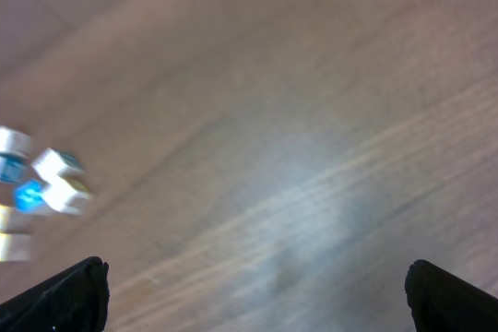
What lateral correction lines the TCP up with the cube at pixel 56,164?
246 millimetres left
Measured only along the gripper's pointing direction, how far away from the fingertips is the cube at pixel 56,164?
245 millimetres
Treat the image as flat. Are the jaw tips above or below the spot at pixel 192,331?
above
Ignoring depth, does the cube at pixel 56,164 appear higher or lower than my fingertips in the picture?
higher
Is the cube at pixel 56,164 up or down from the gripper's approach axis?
down
